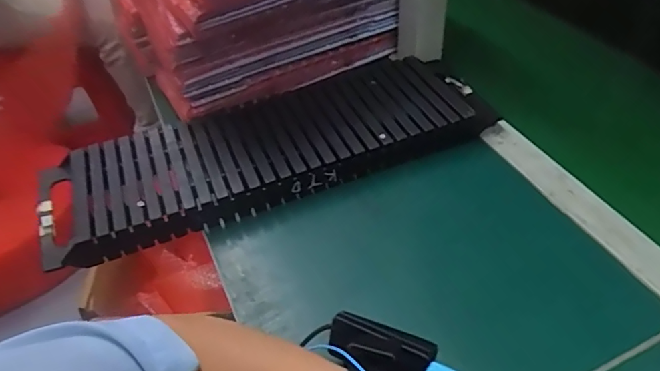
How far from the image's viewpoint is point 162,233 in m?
0.469

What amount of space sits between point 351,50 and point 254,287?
351 millimetres

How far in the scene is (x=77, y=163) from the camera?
54.1cm

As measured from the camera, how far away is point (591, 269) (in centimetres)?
42.4

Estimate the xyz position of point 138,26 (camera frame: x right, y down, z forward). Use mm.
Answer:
(-254, -211, 685)

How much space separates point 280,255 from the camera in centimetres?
44.8

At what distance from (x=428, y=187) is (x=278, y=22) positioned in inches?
9.88

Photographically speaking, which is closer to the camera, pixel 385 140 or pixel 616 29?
pixel 385 140

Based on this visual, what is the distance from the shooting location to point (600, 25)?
2.897 feet

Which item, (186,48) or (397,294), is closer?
(397,294)

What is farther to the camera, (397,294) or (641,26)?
(641,26)

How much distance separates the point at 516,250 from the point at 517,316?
56 mm

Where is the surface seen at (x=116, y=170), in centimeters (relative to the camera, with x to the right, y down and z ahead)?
(-22.3, -1.6, 53.9)

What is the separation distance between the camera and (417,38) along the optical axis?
0.625 meters

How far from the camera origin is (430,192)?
0.473 metres

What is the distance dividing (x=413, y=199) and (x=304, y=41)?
10.09 inches

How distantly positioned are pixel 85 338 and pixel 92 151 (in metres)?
0.294

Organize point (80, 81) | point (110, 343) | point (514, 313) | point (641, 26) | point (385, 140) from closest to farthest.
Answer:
point (110, 343)
point (514, 313)
point (385, 140)
point (641, 26)
point (80, 81)

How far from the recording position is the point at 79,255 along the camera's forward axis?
45.2 centimetres

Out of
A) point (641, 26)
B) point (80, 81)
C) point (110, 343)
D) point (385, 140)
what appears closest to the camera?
point (110, 343)

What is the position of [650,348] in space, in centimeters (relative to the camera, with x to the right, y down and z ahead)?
(23.0, 11.7, 37.0)

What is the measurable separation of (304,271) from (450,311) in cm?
12.2

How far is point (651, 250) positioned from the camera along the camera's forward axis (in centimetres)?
44.5
